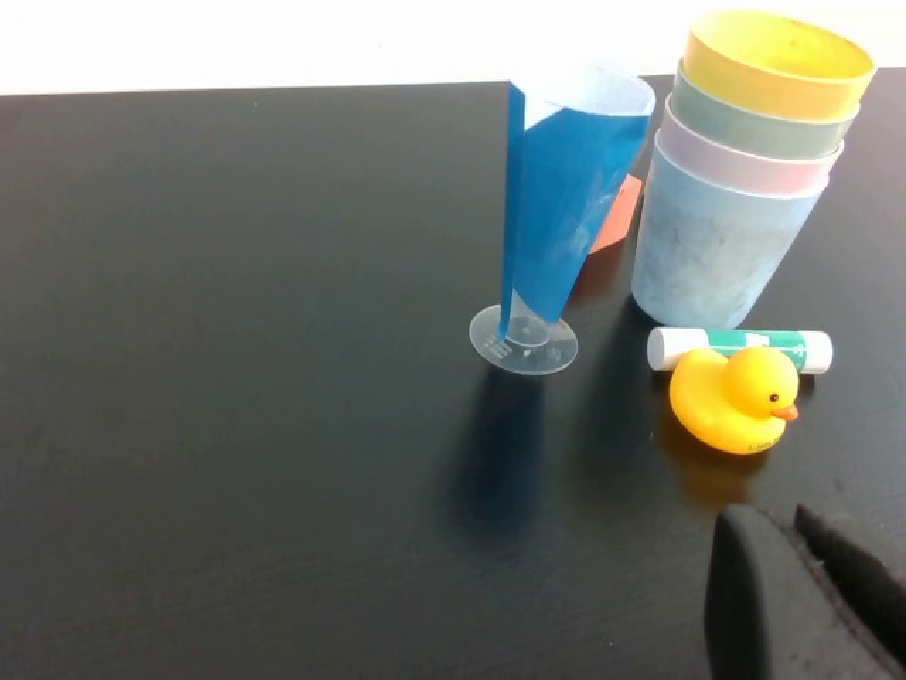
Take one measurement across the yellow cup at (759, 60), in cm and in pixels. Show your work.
Physical size ≈ 7.2 cm
Endpoints: (688, 40), (863, 90)
Apparent size = √((863 - 688)² + (90 - 40)²) = 182 px
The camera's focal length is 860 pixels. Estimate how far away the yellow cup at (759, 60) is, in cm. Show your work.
Depth = focal length × physical size / apparent size = 860 × 7.2 / 182 = 34.0 cm
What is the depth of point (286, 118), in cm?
60.7
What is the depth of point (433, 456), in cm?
35.6
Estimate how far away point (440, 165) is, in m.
0.57
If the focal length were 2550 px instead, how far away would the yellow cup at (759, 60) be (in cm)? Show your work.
Depth = focal length × physical size / apparent size = 2550 × 7.2 / 182 = 100.9 cm
